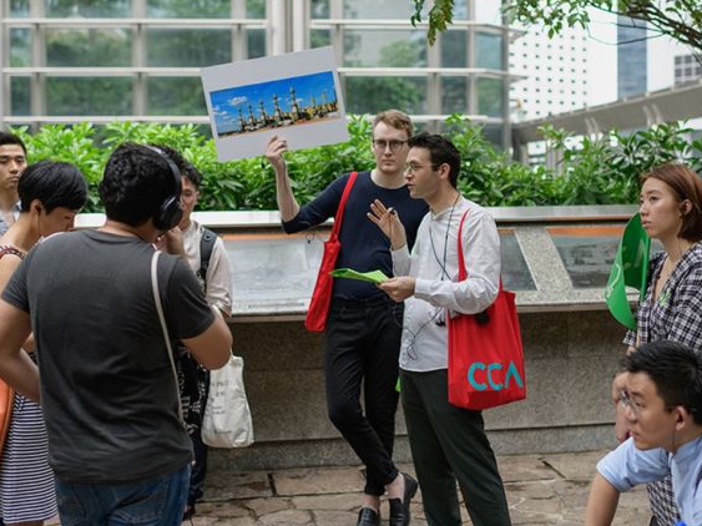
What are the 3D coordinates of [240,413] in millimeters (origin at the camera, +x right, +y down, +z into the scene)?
(-582, 789, 5855)

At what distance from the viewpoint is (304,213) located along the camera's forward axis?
6185mm

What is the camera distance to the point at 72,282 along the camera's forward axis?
10.8 ft

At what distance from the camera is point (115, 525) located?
3.37 metres

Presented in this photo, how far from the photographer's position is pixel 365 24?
1815 cm

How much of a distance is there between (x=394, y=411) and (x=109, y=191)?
10.2 feet

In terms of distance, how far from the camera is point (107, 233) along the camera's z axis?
11.0 ft

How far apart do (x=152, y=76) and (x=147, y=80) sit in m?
0.10

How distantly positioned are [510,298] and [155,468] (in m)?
2.17

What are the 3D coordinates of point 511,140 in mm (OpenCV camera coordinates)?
(2866, -2188, 19715)

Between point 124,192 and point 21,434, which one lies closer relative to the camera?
point 124,192

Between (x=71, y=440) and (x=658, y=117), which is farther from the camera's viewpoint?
(x=658, y=117)

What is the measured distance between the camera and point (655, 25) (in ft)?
30.9

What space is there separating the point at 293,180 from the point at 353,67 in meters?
10.0

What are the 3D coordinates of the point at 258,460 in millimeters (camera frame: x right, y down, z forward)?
(-606, 1300, 7338)

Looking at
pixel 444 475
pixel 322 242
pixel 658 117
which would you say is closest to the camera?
pixel 444 475

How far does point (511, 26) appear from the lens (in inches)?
715

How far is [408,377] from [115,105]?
45.6ft

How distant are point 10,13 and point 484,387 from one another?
49.7 feet

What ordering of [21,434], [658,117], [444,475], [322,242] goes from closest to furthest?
[21,434] < [444,475] < [322,242] < [658,117]

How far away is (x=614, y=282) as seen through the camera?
4684 millimetres

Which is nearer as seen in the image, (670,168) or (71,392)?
(71,392)

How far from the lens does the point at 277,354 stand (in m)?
7.32
